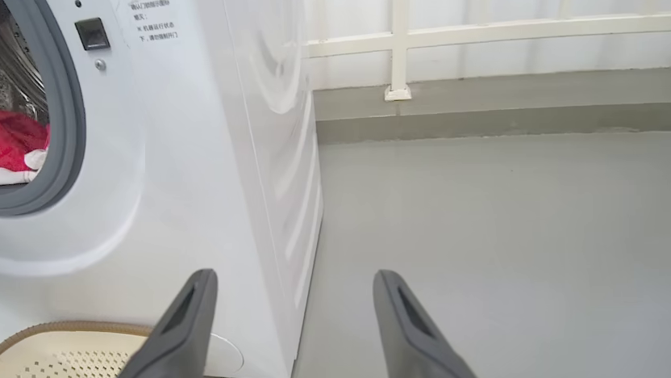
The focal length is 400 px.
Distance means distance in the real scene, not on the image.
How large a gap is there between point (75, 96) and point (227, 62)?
0.143 metres

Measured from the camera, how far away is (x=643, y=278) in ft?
2.145

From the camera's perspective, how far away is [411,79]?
1.258 meters

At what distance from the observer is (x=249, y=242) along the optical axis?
37.3cm

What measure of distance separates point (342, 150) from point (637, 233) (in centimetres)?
64.0

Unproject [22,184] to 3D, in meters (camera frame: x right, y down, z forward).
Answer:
(-0.377, -0.007, 0.429)

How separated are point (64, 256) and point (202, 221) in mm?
214

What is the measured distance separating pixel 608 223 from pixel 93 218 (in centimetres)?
84.0

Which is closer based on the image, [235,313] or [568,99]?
[235,313]

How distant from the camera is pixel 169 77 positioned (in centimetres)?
28.7

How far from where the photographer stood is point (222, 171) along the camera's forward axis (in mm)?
331

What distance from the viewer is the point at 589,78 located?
1153 millimetres

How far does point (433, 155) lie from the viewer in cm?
102.0

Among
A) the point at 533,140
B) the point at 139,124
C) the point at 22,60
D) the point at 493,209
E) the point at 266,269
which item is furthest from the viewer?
the point at 533,140

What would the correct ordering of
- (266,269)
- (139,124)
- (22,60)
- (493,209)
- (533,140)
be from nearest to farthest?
(139,124) → (266,269) → (22,60) → (493,209) → (533,140)

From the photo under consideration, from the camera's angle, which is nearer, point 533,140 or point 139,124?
point 139,124

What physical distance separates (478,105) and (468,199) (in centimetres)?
33.4

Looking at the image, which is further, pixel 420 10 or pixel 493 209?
pixel 420 10

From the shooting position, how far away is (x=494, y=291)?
65.2cm

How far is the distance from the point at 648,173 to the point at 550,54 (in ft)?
1.518

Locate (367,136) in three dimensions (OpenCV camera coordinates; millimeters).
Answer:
(85, -142, 1108)

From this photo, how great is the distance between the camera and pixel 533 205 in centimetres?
82.7

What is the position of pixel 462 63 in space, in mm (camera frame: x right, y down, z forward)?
(365, -362, 1226)
